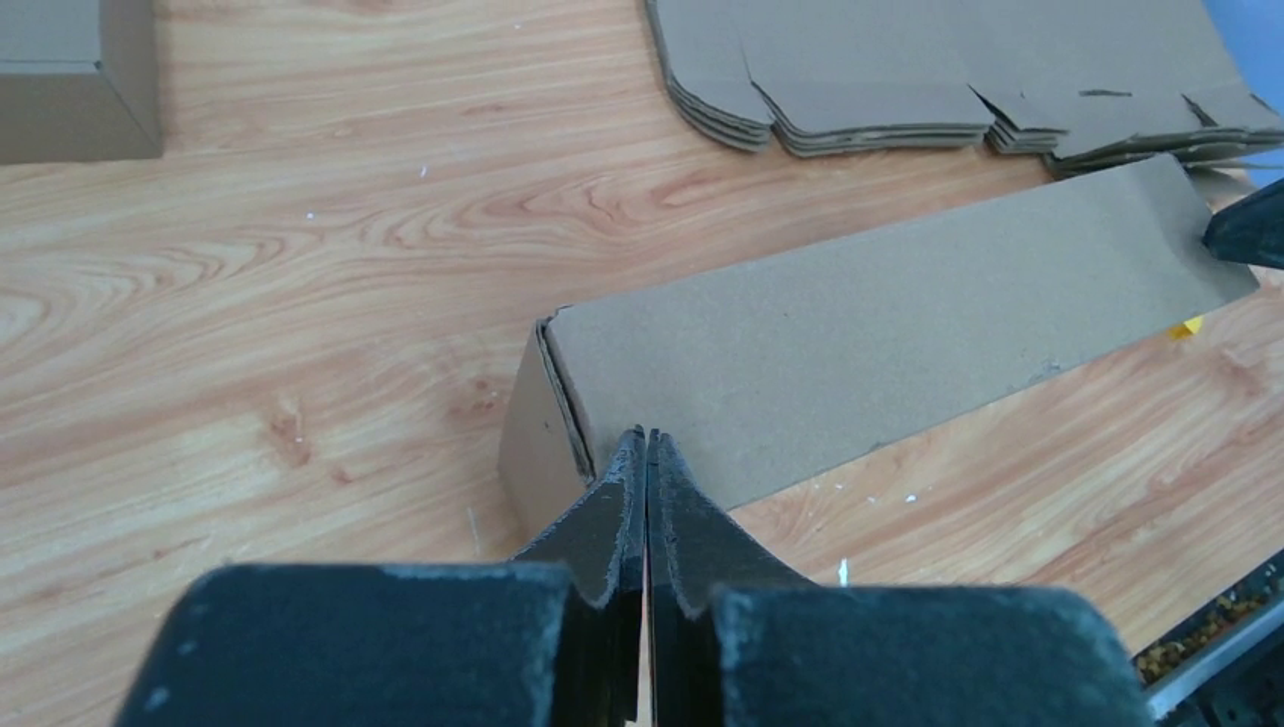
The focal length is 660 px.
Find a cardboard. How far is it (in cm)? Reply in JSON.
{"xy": [795, 356], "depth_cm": 17.3}
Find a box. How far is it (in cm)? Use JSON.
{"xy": [77, 44], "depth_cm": 27.3}
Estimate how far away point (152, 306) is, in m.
0.305
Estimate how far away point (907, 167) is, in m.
0.466
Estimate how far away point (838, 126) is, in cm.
42.2
